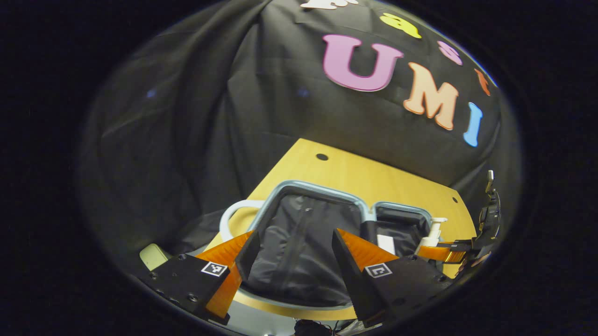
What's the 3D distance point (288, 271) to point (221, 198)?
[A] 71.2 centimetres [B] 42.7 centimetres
[A] 71.2 centimetres
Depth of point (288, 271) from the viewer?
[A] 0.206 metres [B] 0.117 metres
[A] 0.206 metres
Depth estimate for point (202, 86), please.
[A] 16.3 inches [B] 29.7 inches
[A] 16.3 inches
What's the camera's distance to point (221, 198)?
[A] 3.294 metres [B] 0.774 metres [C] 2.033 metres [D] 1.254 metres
[B] 0.774 metres
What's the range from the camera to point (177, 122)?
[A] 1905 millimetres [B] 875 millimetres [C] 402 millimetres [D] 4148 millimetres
[C] 402 millimetres
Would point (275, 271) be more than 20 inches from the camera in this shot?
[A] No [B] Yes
[A] No
